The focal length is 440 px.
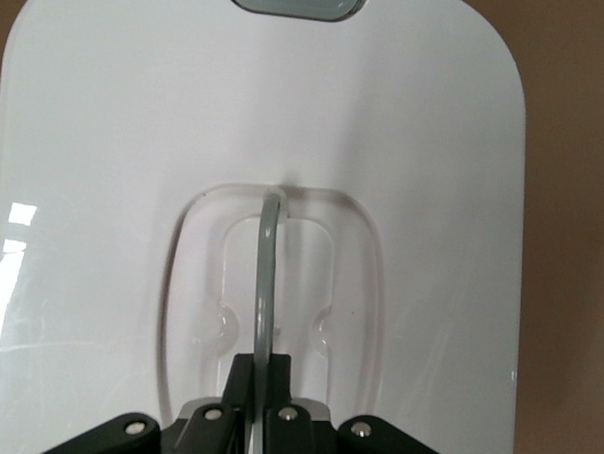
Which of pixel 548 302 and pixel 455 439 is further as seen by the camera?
pixel 548 302

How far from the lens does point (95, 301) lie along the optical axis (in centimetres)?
18.6

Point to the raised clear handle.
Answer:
(267,267)

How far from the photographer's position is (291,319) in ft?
0.660

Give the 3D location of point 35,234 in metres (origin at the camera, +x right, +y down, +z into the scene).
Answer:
(-0.110, 0.003, 0.177)

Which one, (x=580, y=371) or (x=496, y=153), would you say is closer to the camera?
(x=496, y=153)

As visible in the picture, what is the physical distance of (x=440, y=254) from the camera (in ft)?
0.686

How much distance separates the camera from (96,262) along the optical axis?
18.6 cm

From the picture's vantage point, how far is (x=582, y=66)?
417 mm

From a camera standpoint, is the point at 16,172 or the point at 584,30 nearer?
the point at 16,172

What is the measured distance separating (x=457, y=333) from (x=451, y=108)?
10.5 cm

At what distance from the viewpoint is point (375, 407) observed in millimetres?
205

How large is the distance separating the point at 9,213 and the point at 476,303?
20.8 cm

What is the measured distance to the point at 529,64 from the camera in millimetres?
413

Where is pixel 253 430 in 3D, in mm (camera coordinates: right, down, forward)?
(-15, 63, 138)

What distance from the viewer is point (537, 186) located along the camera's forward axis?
0.421 metres

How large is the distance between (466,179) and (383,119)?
0.049 m

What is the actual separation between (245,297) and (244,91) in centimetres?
9.2
